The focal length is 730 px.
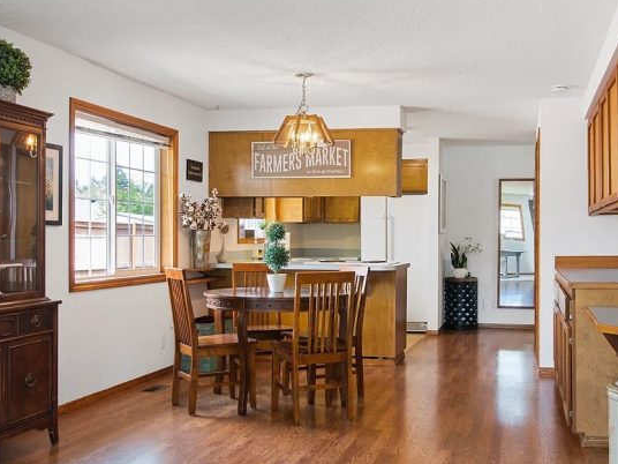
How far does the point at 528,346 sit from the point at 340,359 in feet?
12.0

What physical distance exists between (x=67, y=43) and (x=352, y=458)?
127 inches

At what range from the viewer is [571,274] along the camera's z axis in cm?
510

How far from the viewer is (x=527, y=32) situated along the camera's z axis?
447 centimetres

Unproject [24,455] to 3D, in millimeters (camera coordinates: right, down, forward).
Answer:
(-1558, 1230, 4135)

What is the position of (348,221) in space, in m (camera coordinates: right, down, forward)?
(0.48, -0.13, 8.66)

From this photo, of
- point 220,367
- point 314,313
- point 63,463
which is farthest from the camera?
point 220,367

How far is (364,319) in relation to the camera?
23.5ft

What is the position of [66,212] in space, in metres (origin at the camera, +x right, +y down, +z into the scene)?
(-1.68, -0.13, 5.22)

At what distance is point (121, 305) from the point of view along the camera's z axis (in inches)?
229

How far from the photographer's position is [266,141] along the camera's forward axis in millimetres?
7296

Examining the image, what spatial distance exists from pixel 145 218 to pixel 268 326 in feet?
4.88

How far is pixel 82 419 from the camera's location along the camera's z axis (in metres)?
4.95

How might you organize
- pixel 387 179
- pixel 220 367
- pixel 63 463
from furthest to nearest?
pixel 387 179, pixel 220 367, pixel 63 463

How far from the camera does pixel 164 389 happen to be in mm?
5885

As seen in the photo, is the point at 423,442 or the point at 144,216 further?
the point at 144,216

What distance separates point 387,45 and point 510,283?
18.3 ft

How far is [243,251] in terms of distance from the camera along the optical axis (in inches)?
303

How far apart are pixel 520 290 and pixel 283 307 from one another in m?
5.62

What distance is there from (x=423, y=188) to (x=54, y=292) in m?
4.96

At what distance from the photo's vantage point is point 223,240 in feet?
24.3

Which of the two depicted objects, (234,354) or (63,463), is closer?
(63,463)
